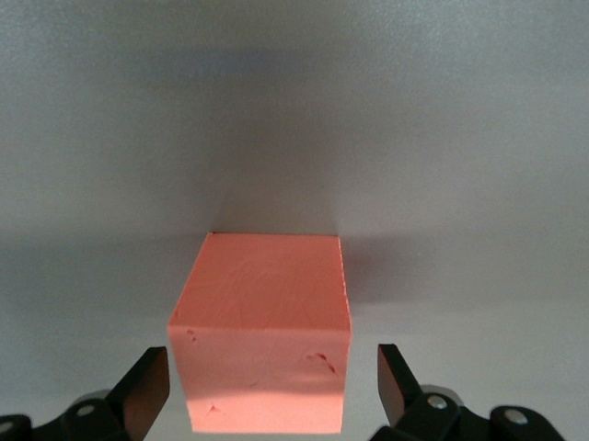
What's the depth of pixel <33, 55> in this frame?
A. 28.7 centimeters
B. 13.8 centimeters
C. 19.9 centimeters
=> B
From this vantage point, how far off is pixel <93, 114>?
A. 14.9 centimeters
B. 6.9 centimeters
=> A
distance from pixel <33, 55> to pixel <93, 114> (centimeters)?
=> 2.8 centimeters
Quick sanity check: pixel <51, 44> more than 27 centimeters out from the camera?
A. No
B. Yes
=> A
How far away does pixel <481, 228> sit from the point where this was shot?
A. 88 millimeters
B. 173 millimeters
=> B
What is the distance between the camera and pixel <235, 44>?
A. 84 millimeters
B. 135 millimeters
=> B
